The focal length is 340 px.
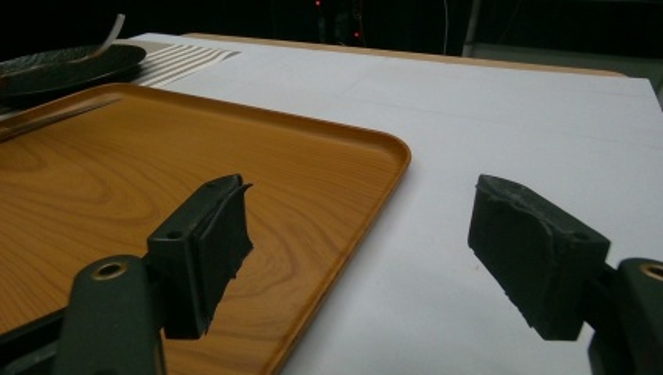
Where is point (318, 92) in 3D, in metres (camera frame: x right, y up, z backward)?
(-0.014, 0.102, -0.369)

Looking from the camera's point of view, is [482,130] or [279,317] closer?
[279,317]

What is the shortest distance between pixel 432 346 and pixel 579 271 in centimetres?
8.8

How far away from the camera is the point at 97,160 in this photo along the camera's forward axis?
10.33 inches

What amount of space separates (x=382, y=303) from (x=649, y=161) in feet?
0.795

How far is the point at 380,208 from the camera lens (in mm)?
201

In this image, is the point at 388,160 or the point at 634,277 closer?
the point at 634,277

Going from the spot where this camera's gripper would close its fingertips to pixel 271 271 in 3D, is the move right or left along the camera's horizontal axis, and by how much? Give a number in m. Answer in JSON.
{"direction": "left", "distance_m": 0.039}

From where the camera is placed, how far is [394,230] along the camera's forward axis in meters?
0.199

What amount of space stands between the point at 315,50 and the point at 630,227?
1.368 ft

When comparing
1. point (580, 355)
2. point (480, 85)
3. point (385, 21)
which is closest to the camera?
point (580, 355)

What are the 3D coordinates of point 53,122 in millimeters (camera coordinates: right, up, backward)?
(-259, 60, -315)

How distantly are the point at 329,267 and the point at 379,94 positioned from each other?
0.237m

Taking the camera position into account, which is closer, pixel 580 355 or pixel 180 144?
pixel 580 355

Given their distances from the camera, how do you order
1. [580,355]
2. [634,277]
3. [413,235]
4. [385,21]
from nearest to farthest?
1. [634,277]
2. [580,355]
3. [413,235]
4. [385,21]

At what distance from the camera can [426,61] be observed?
441mm

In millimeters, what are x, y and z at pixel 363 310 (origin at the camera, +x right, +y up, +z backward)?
(15, -57, -157)

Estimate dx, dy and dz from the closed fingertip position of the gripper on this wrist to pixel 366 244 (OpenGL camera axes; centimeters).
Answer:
(1.1, -2.6, -7.8)

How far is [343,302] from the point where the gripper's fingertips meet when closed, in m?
0.068

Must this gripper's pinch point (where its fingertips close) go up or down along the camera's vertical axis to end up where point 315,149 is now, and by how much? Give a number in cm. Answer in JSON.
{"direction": "up", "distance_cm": 3.7}

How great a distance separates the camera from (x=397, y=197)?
224 mm

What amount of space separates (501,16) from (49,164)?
146.0 cm

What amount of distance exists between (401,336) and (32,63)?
575 millimetres

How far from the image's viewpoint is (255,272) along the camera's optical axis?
0.570 feet

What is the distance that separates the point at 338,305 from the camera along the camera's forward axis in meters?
0.160

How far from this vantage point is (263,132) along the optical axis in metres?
0.295

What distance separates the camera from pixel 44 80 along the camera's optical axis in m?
0.407
